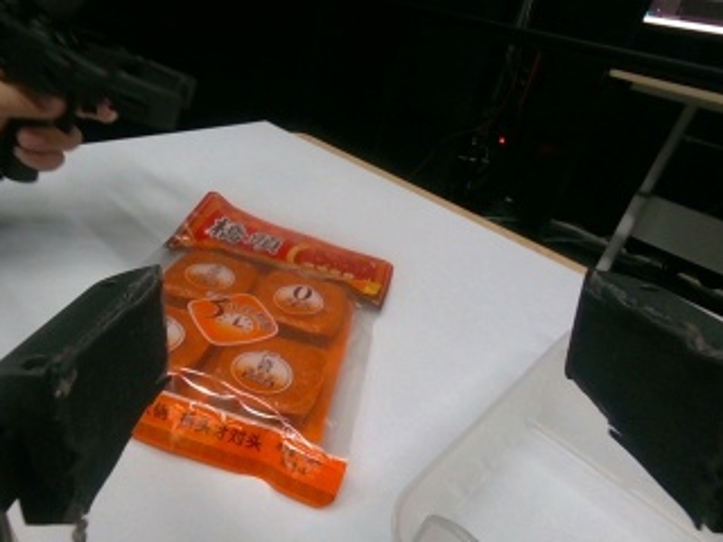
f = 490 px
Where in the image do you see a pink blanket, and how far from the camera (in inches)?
Pink blanket not visible.
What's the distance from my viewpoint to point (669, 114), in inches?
68.9 in.
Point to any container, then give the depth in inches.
(518, 475), 11.2 in
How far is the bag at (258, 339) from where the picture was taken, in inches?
11.7 in.
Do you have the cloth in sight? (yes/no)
No.
